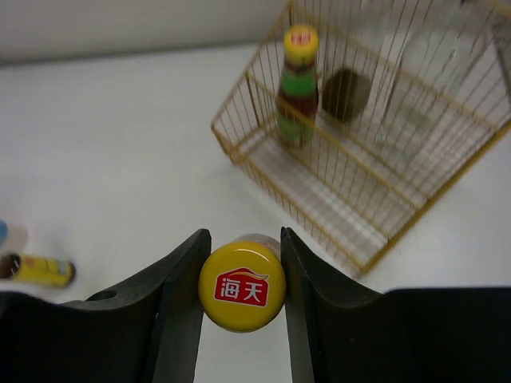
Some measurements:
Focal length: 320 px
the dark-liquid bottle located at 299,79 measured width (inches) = 1.6
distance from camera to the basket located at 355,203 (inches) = 18.0
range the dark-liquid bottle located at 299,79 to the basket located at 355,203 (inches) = 8.4
